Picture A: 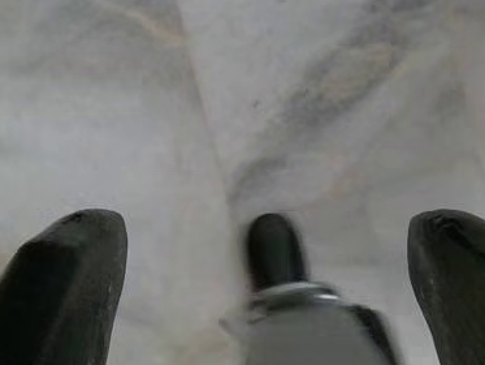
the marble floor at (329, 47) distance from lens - 27 in
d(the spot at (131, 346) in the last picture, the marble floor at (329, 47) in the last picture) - 18 in
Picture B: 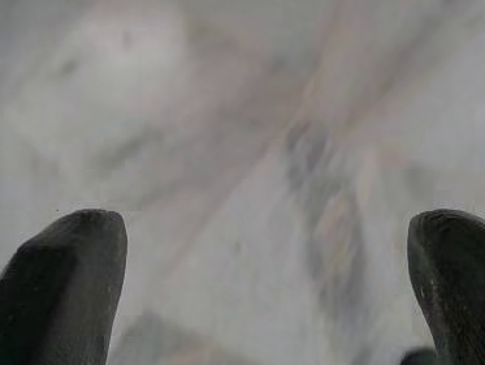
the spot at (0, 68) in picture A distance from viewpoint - 28 in
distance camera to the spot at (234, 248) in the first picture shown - 26 in
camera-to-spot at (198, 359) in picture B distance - 28 in
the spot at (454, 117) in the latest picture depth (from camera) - 27 in
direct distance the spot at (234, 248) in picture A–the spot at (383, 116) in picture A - 10 in
